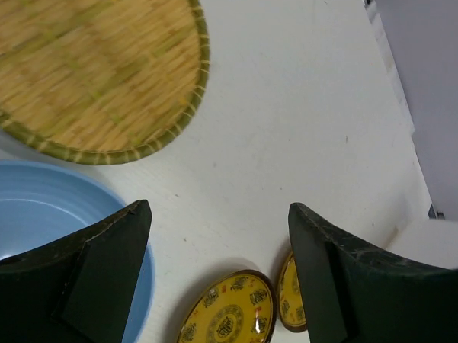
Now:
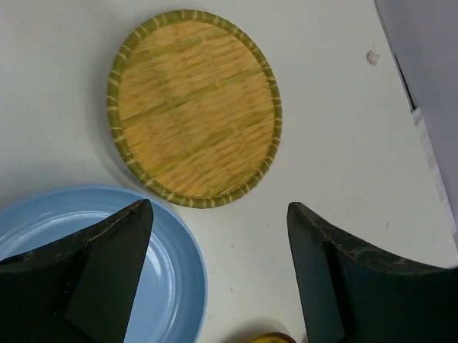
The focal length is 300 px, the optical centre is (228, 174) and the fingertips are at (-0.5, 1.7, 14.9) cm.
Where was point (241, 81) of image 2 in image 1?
out of view
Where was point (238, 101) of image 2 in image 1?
[146, 19]
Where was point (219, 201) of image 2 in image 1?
[145, 151]
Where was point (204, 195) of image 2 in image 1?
[125, 146]
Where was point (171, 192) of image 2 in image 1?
[79, 151]
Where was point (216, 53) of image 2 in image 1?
out of view
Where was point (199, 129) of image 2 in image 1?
[100, 65]
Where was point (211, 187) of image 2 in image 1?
[132, 136]
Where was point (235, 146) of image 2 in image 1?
[154, 80]
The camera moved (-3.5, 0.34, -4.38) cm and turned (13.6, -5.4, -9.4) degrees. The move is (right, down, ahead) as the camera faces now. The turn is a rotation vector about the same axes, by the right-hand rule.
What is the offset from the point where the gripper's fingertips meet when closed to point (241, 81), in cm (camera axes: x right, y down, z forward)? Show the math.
Match in image 1: out of view, so can't triangulate
Depth by eye ≈ 30.4 cm
Right of the camera = (x - centre x) × depth / focal length = (241 - 228) × 30.4 / 300 = 1.3 cm
Down from the camera = (y - centre y) × depth / focal length = (81 - 174) × 30.4 / 300 = -9.4 cm
Offset = (right, down, depth) - fingertips = (1.3, -9.4, 30.4) - (-0.5, 1.7, 14.9) = (1.8, -11.1, 15.5) cm
Would closing now pinch that exact spot? no
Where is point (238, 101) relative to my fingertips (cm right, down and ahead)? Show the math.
Match in image 1: (146, 19)
Lens distortion: small
Corrected for the turn = (146, 19) rotated by (-13.6, 5.4, 9.4) degrees = (200, 95)
Disparity in x = 200 - 238 = -38 px
Pixels from centre = 200 - 228 = -28 px
Depth = (focal length × move right - pixels from centre × move ahead) / disparity = (300 × (-3.5) - (-28) × (-4.38)) / (-38) = (-1050 - 122.64) / (-38) = -1172.64 / (-38) = 30.9 cm
Right of the camera = (x - centre x) × depth / focal length = (238 - 228) × 30.9 / 300 = 1.0 cm
Down from the camera = (y - centre y) × depth / focal length = (101 - 174) × 30.9 / 300 = -7.5 cm
Offset = (right, down, depth) - fingertips = (1.0, -7.5, 30.9) - (-0.5, 1.7, 14.9) = (1.5, -9.2, 16.0) cm
Would closing now pinch that exact spot? no
